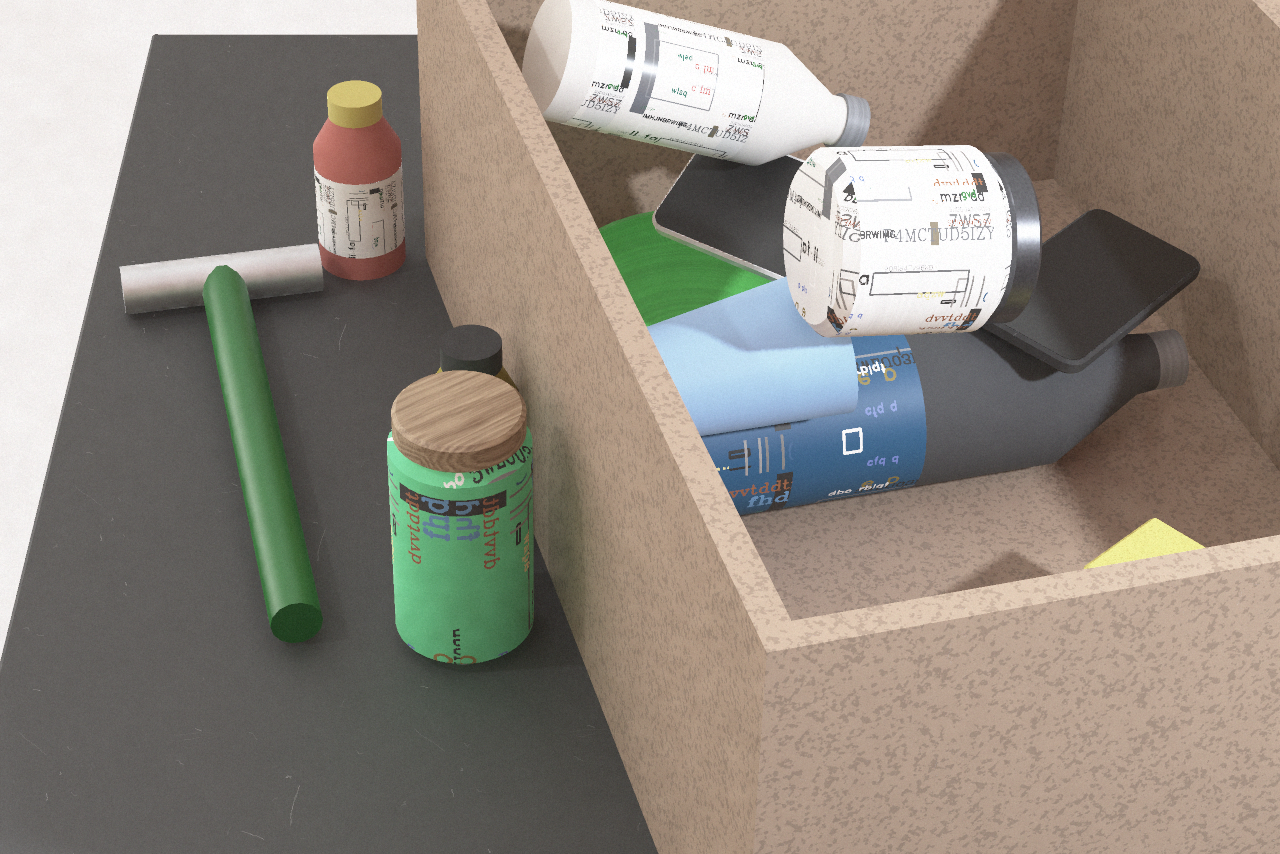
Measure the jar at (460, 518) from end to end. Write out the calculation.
Physical size ≈ 14.0 cm
Edge pixels: (459, 370), (461, 664)
Size in the image = √((461 - 459)² + (664 - 370)²) = 294 px
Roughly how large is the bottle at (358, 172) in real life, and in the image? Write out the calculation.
Physical size ≈ 11.4 cm
Edge pixels: (353, 81), (364, 279)
Size in the image = √((364 - 353)² + (279 - 81)²) = 198 px
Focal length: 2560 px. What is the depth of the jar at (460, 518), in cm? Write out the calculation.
Distance from the camera = focal length × physical size / size in the image = 2560 × 14.0 / 294 = 121.9 cm
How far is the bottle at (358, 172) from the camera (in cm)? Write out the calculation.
Distance from the camera = focal length × physical size / size in the image = 2560 × 11.4 / 198 = 147.4 cm
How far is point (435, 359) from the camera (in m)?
1.402
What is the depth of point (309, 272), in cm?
143.3
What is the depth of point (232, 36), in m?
1.685
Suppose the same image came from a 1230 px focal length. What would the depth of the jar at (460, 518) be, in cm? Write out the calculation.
Distance from the camera = focal length × physical size / size in the image = 1230 × 14.0 / 294 = 58.6 cm
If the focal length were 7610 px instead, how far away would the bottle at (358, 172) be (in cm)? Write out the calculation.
Distance from the camera = focal length × physical size / size in the image = 7610 × 11.4 / 198 = 438.2 cm
